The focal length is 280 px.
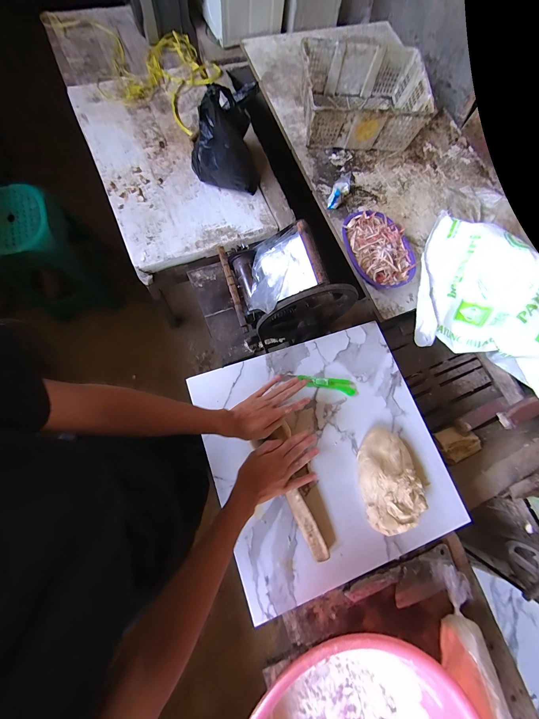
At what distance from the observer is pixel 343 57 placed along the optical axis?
1103 millimetres

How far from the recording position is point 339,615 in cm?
54.8

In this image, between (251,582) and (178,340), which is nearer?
(251,582)

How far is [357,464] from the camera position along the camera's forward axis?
1.978 ft

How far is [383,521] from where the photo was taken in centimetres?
56.5

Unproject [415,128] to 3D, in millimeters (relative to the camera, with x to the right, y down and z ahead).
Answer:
(578, -912, 1097)

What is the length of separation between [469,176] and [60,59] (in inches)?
70.72

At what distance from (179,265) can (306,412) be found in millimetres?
728

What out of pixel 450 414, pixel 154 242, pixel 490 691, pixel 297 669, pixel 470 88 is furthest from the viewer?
pixel 470 88

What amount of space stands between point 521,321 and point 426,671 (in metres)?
0.864

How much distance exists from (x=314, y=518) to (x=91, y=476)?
42.6 centimetres

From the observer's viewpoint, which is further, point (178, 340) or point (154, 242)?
point (178, 340)

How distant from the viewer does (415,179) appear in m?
1.149

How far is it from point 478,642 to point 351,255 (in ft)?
3.306

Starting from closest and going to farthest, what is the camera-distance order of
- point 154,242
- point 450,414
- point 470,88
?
point 154,242, point 450,414, point 470,88

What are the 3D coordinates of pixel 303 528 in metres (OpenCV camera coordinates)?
(0.068, 0.337, 0.555)

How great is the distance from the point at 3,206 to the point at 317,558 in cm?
146.9

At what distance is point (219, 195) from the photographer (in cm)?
105.3

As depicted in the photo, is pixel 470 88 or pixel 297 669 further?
pixel 470 88

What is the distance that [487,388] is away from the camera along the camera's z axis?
1.129m

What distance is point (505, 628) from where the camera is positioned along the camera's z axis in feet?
4.284

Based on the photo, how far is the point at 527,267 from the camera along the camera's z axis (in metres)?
0.816

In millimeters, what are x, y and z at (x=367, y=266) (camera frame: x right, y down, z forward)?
(329, -312, 934)
